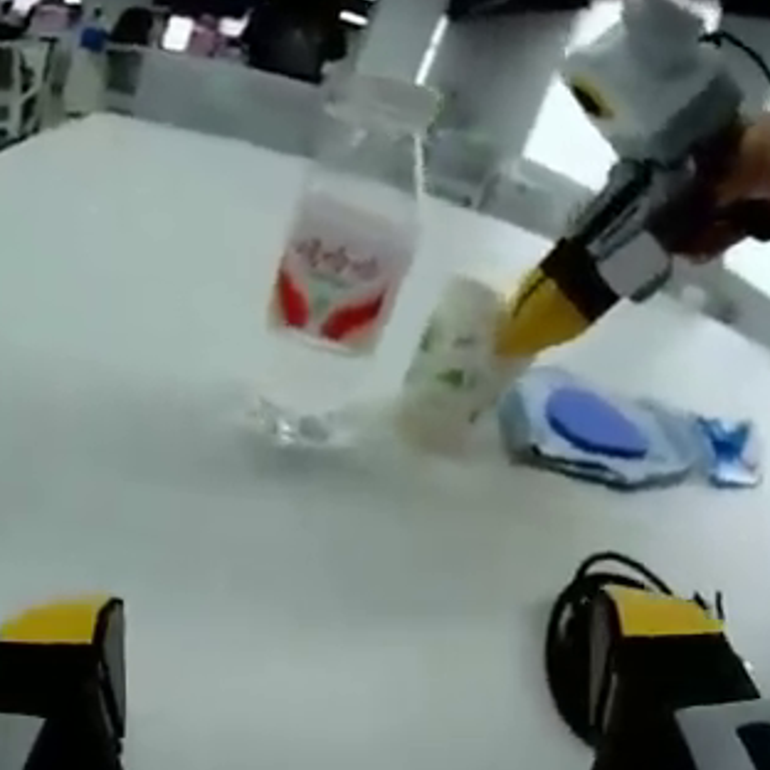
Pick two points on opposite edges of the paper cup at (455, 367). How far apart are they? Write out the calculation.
True size: about 5.3 cm
Endpoints: (417, 348), (503, 391)
Apparent size = sqrt((503 - 417)^2 + (391 - 348)^2) = 96 px
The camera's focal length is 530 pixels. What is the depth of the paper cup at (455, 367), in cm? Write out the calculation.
Distance = focal length * true size / apparent size = 530 * 5.3 / 96 = 29.3 cm
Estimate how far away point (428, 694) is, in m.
0.164
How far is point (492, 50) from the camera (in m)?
4.703
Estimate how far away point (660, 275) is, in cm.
19.9
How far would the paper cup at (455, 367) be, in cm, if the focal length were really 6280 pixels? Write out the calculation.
Distance = focal length * true size / apparent size = 6280 * 5.3 / 96 = 346.7 cm
